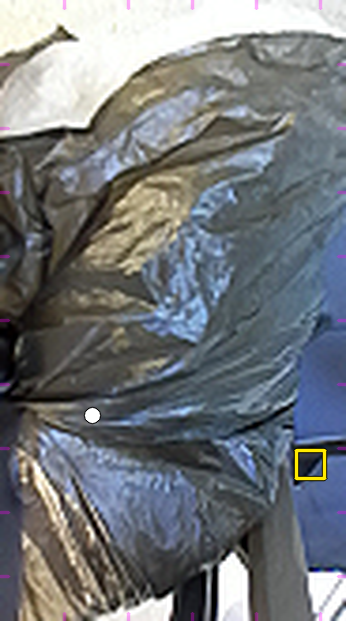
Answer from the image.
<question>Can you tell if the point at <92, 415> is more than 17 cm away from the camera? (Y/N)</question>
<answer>N</answer>
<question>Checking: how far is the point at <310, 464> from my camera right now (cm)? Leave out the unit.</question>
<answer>47.4</answer>
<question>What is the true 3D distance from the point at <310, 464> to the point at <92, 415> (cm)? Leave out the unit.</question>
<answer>46.2</answer>
